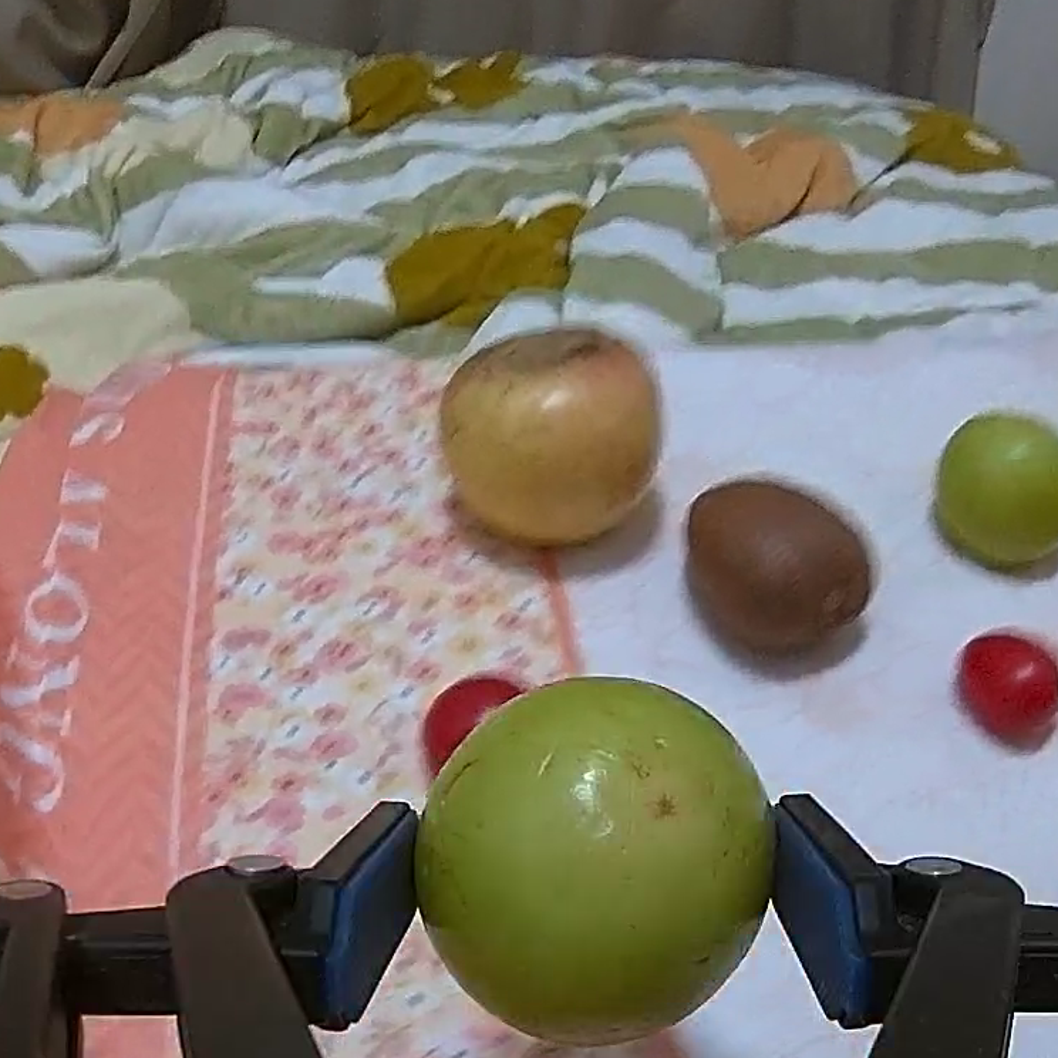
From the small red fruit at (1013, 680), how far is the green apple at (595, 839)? about 8.1 inches
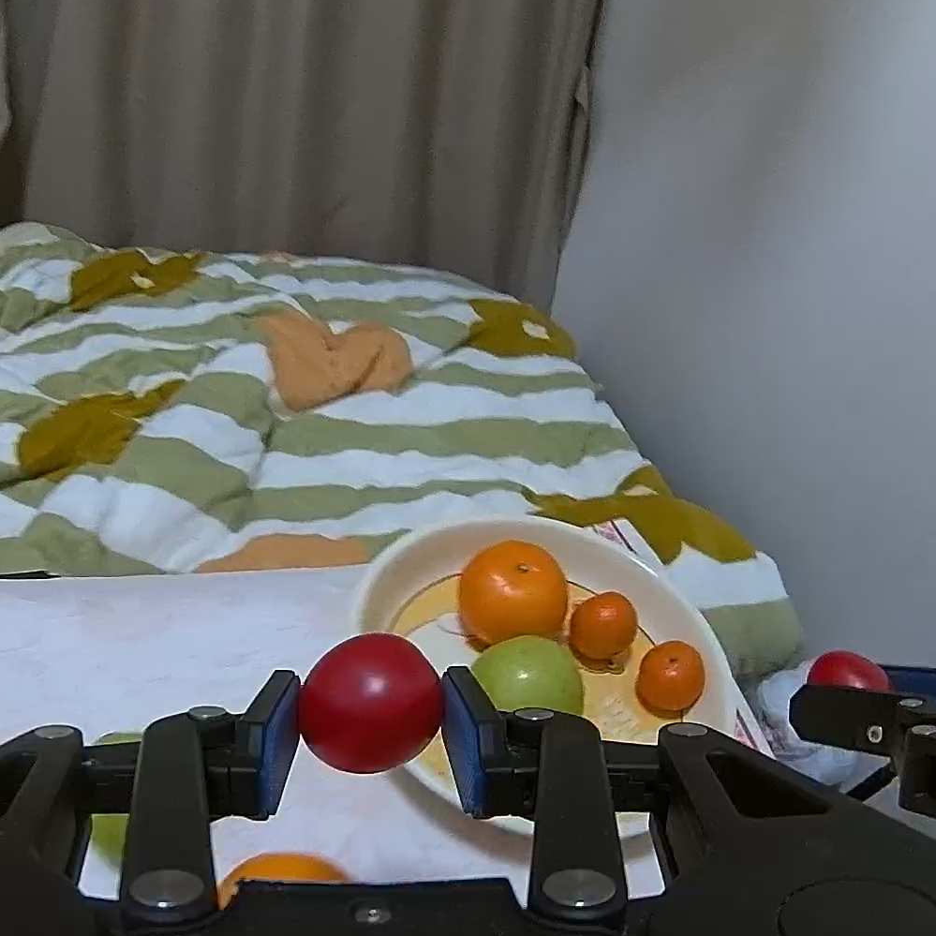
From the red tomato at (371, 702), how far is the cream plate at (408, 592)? about 9.2 inches
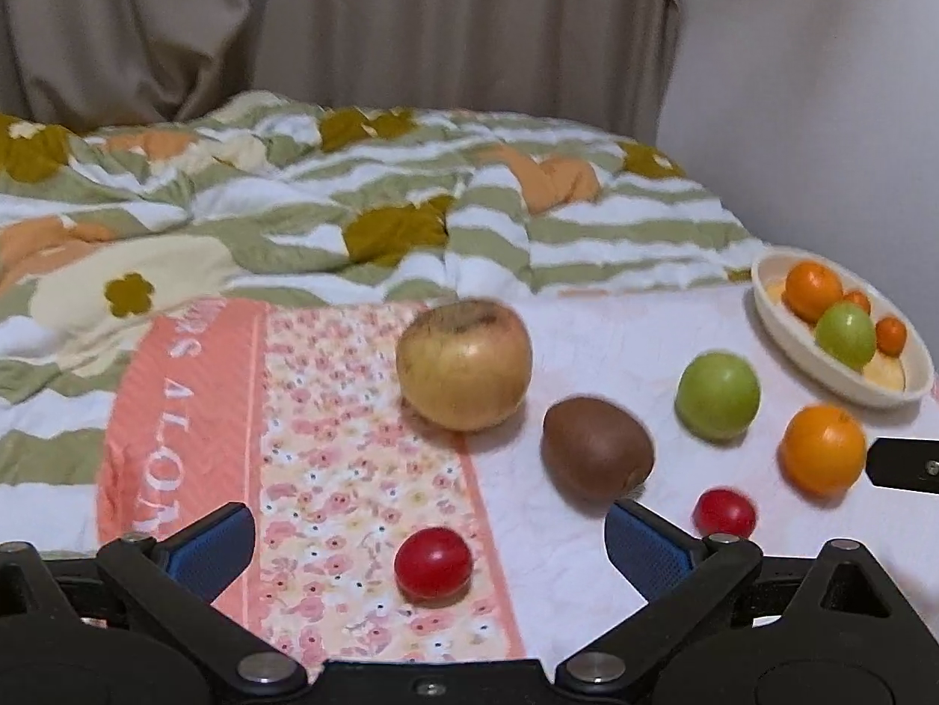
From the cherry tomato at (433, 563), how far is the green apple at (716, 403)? about 7.4 inches
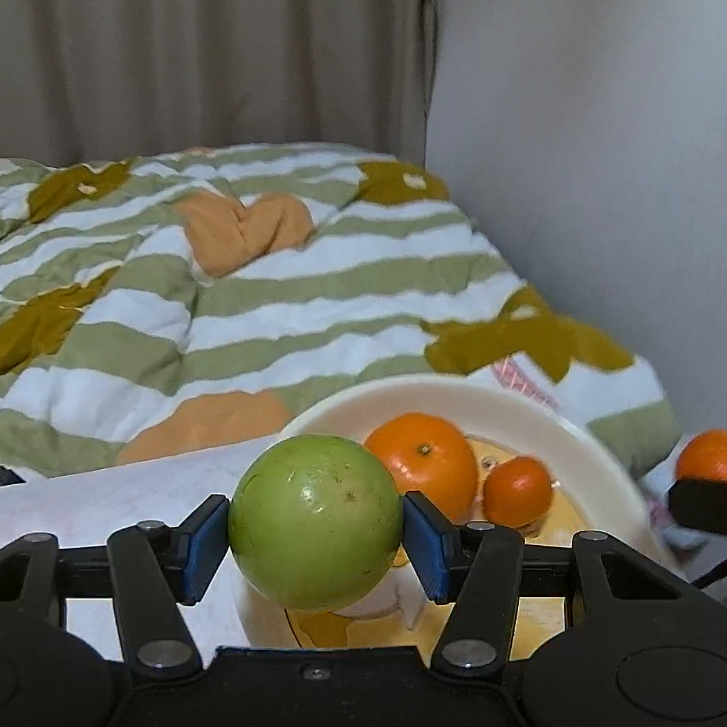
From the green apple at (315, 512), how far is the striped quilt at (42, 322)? about 23.6 inches
